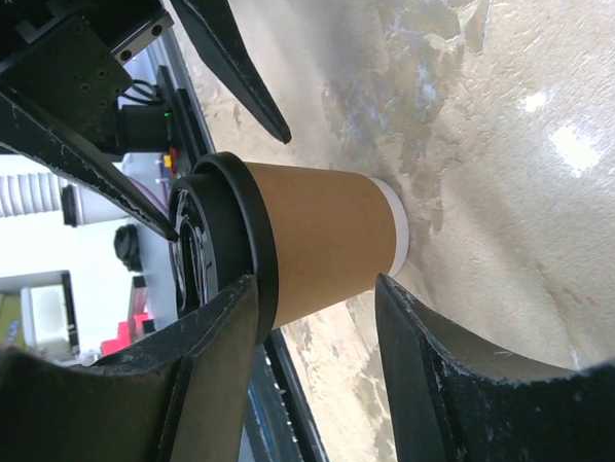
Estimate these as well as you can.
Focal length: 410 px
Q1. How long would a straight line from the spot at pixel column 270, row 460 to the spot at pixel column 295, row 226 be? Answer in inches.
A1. My estimate is 12.8 in.

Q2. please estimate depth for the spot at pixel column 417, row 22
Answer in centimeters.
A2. Around 19.1 cm.

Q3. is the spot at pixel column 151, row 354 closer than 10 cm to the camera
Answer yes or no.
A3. Yes

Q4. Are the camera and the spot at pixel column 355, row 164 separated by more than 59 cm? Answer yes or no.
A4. No

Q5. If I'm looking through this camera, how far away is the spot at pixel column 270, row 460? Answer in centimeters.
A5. Roughly 39.3 cm.

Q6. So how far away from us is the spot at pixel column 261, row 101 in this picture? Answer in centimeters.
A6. About 18.0 cm from the camera.

